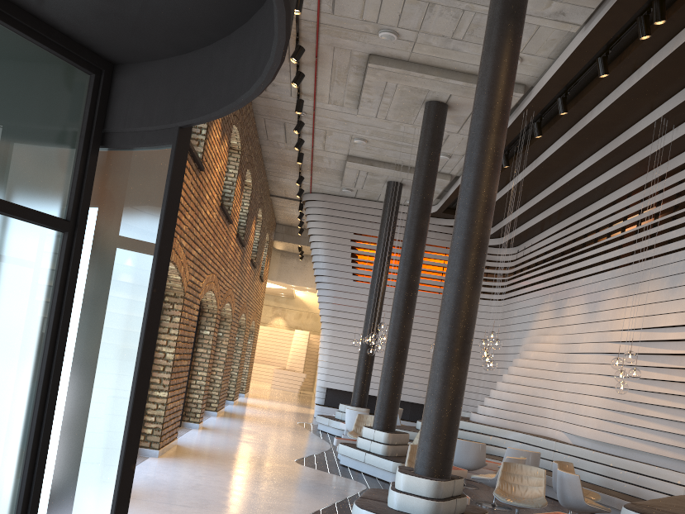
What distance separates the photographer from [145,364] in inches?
107

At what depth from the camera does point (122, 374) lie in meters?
2.82

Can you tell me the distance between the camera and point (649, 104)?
10064 millimetres

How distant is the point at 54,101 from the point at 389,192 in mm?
14514

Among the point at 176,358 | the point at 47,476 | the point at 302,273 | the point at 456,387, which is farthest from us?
the point at 302,273

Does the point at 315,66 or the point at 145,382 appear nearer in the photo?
the point at 145,382

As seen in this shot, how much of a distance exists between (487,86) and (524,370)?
27.1 ft

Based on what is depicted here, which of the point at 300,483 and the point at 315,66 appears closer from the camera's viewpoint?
the point at 300,483

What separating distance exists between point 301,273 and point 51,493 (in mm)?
29936

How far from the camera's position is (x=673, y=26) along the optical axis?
8406 mm

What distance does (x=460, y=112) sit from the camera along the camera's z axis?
40.3ft

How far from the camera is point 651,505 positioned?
5.80 m

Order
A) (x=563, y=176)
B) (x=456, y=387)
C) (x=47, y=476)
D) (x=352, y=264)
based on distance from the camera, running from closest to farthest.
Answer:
(x=47, y=476) < (x=456, y=387) < (x=563, y=176) < (x=352, y=264)

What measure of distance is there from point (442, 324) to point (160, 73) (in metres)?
4.69

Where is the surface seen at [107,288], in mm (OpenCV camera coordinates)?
(-945, 131, 2976)

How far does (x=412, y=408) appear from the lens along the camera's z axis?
783 inches

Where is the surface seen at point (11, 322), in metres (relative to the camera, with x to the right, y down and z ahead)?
(-1.25, 0.25, 2.78)

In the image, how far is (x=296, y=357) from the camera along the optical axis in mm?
34941

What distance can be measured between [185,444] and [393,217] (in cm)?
793

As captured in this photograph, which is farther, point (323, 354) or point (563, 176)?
point (323, 354)

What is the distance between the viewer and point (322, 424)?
1672 centimetres

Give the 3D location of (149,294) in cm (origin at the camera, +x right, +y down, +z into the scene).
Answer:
(-72, 14, 275)

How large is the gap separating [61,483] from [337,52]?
922 centimetres
